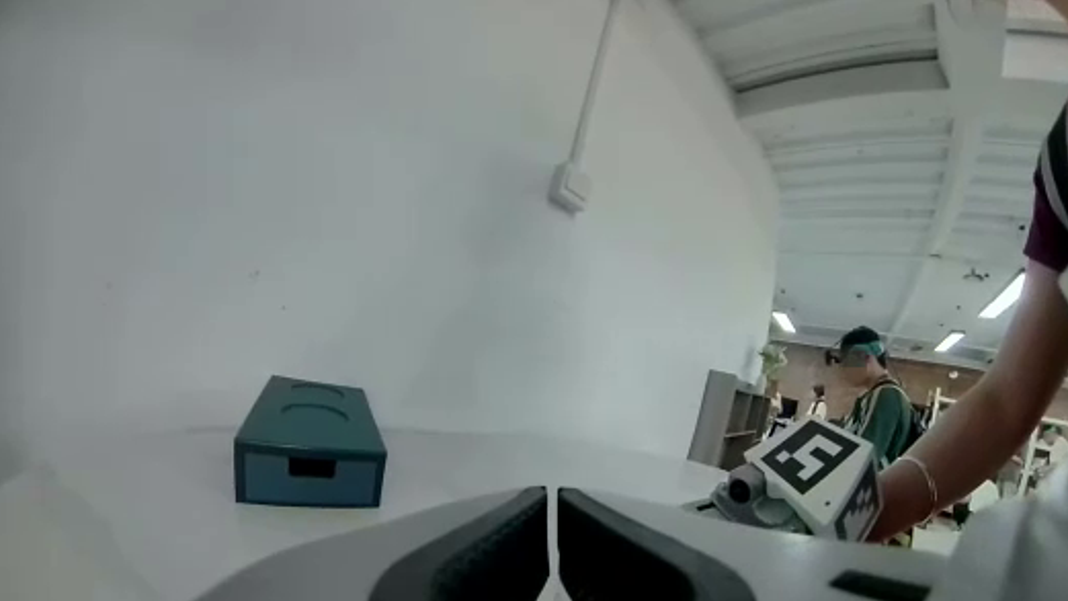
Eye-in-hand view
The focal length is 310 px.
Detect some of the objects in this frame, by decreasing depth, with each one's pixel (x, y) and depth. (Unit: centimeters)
1. gray shelf: [732, 415]; 138.4 cm
2. white electrical outlet box: [570, 185]; 64.9 cm
3. teal drawer box: [302, 442]; 24.9 cm

